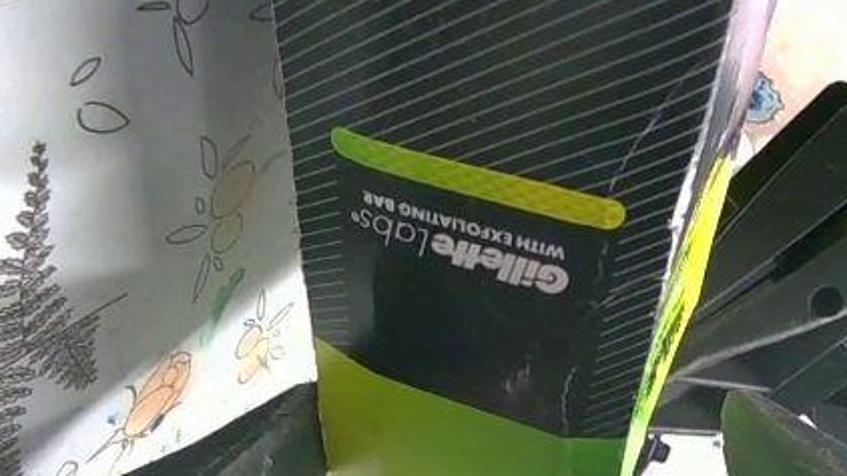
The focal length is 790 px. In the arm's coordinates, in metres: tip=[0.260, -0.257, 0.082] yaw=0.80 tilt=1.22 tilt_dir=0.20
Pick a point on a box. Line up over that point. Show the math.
Box: pixel (522, 5)
Spot straight below the gripper: (219, 264)
Gap right in the picture ≈ 0.036 m
Gap up in the picture ≈ 0.073 m
Picture right, in the arm's axes = (cos(yaw), sin(yaw)) = (cos(0.80), sin(0.80)) = (0.697, 0.717)
Picture up, in the arm's axes = (-sin(yaw), cos(yaw)) = (-0.717, 0.697)
Move = gap right × picture right + gap up × picture up = 0.036 × (0.697, 0.717) + 0.073 × (-0.717, 0.697) = (-0.027, 0.077) m
New position = tip + move = (0.260, -0.257) + (-0.027, 0.077) = (0.233, -0.180) m
Length of the move = √((-0.027)² + 0.077²) = 0.082 m
Lined up before the move (within 0.02 m)? 0.082 ≥ 0.02, so no
